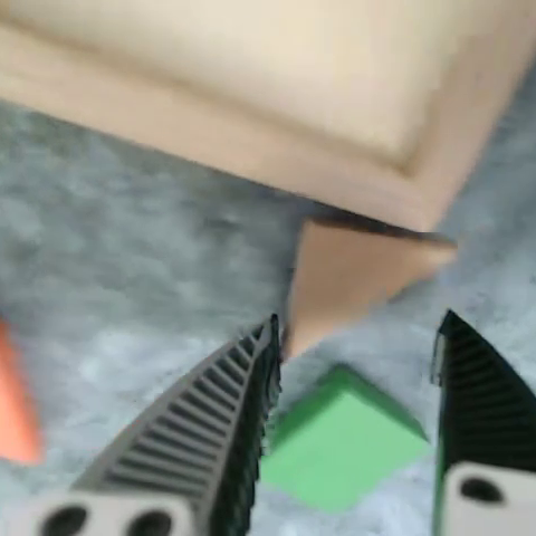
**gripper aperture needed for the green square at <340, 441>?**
3.9 cm

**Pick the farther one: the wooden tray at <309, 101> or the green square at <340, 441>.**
the green square

